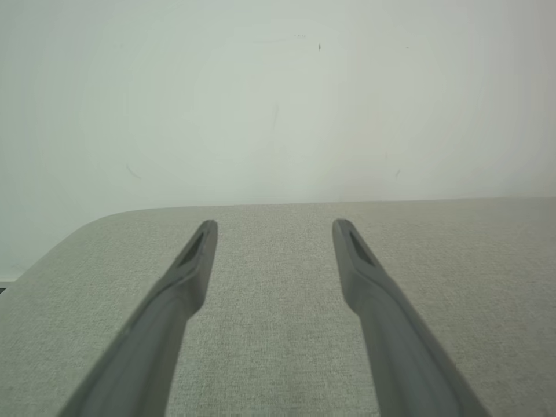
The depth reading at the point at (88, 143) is 600 millimeters.
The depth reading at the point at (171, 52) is 539 millimeters.
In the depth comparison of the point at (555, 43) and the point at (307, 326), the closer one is the point at (307, 326).
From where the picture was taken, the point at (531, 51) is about 548 millimeters away.
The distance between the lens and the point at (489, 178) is 652 millimeters.
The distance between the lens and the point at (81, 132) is 591 millimeters.
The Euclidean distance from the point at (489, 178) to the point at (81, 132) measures 918 millimeters.
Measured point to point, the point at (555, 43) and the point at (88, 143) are 979 millimeters apart.
